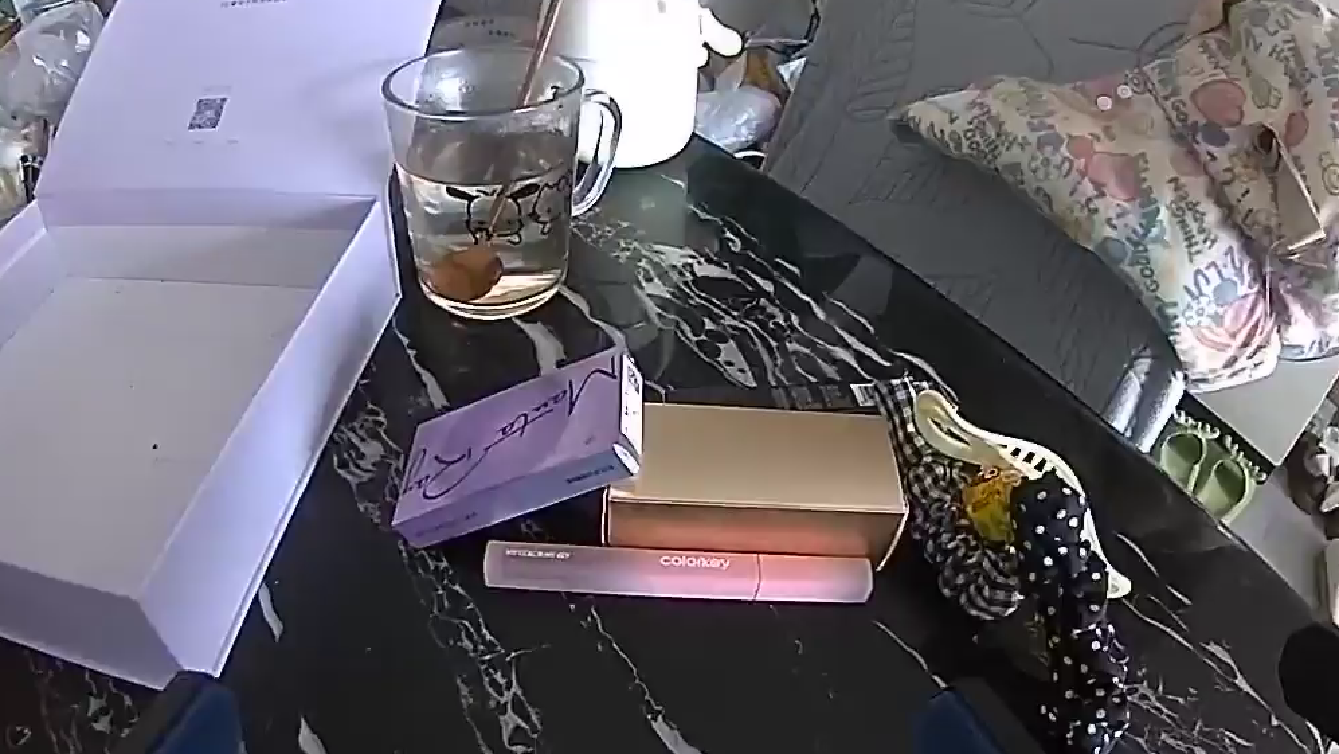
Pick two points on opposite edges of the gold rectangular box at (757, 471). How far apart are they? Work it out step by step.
True size ≈ 5.0 cm
Opposite edges: (752, 551), (762, 409)
Apparent size = √((762 − 752)² + (551 − 409)²) = 142 px
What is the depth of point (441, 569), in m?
0.286
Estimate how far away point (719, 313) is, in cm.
39.1
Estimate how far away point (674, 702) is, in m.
0.249
